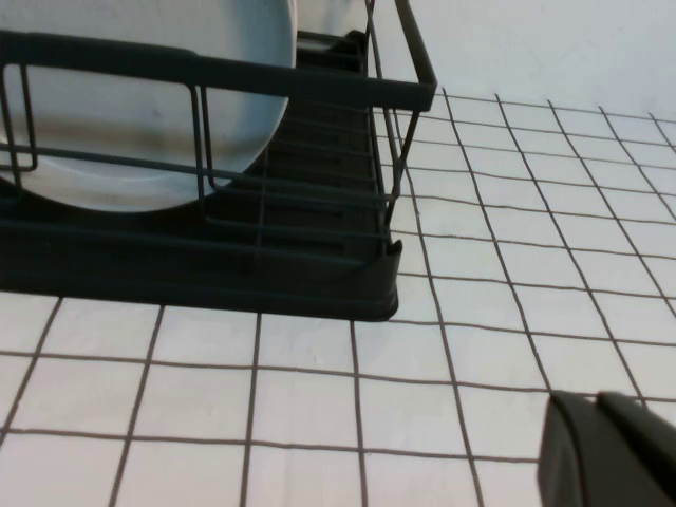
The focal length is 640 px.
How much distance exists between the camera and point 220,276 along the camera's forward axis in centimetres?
28.6

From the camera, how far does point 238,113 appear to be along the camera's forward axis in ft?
1.020

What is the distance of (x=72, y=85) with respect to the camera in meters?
0.302

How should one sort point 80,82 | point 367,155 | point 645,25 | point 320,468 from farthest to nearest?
point 645,25 → point 367,155 → point 80,82 → point 320,468

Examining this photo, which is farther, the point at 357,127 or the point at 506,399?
the point at 357,127

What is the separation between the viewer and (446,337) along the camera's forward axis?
29.6 cm

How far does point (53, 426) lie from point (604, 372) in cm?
23.6

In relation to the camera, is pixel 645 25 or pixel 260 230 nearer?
pixel 260 230

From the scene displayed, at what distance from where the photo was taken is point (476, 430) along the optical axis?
0.853 ft

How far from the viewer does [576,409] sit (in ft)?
0.343

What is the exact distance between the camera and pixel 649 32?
1.613ft

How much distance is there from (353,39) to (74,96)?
25.1 centimetres

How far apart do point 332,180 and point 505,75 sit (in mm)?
228

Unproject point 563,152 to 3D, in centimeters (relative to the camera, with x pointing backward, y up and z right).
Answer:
(-45.4, 7.7, 16.5)

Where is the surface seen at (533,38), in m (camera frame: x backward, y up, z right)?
(-0.492, 0.170, 0.156)

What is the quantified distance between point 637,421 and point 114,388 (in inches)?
7.69

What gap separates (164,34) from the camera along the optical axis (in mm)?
312

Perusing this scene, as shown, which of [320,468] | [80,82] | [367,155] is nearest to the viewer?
[320,468]

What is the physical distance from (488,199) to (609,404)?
29.8 centimetres

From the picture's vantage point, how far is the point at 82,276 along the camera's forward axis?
27.4 cm

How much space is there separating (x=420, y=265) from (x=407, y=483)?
12.6cm

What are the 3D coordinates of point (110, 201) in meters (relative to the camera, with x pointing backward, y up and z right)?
(-0.306, 0.028, -0.105)

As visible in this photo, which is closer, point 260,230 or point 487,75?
point 260,230
